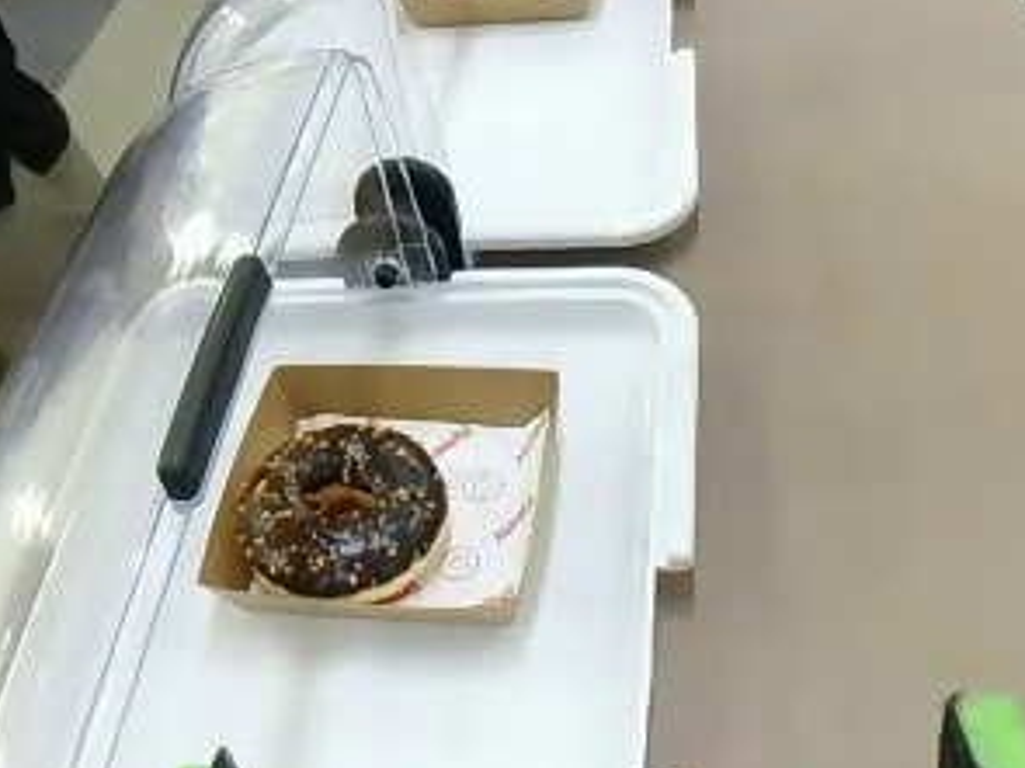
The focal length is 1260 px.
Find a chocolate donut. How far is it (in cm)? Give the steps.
Location: (349, 509)
Edges: (241, 512), (446, 512)
Apparent size = 446 - 241 = 205 px
Physical size ≈ 9.0 cm
Distance = focal length · physical size / apparent size = 1260 · 9.0 / 205 = 55.3 cm
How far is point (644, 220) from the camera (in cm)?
65.7
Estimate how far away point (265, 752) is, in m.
0.497
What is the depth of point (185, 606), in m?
0.553
